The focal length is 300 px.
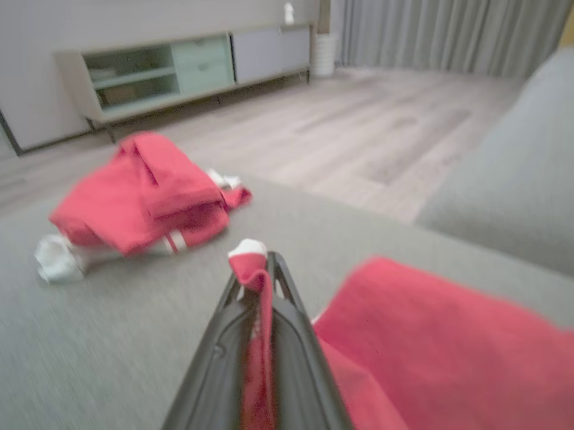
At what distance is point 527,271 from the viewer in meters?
0.25

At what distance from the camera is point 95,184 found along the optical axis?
0.29 metres

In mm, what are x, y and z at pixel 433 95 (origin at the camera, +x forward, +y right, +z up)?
(2273, 1042, 852)

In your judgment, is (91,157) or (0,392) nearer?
(0,392)

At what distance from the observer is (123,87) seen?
180.7 centimetres

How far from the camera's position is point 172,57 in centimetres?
180.5

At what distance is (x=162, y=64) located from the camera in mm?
1867

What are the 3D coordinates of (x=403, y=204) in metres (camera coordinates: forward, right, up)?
(1.038, 0.387, 0.033)

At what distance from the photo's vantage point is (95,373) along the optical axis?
0.16 m

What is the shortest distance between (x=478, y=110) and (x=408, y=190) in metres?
1.18

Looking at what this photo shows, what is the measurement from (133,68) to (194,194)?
2.00 meters

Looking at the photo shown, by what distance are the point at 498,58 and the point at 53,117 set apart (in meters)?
3.51

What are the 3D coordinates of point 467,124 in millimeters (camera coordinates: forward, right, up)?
(1707, 961, 482)

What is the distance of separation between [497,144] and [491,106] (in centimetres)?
175.9

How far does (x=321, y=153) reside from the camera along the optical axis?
1450 mm

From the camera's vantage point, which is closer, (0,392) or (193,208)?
(0,392)

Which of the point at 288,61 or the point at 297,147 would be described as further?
the point at 288,61

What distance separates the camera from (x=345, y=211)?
32.7 centimetres

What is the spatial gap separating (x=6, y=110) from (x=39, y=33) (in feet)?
1.48

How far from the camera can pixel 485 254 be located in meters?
0.27

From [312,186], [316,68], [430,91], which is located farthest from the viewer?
[316,68]

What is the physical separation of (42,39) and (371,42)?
119.41 inches

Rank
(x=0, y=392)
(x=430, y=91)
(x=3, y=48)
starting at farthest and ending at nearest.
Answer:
(x=430, y=91) → (x=3, y=48) → (x=0, y=392)
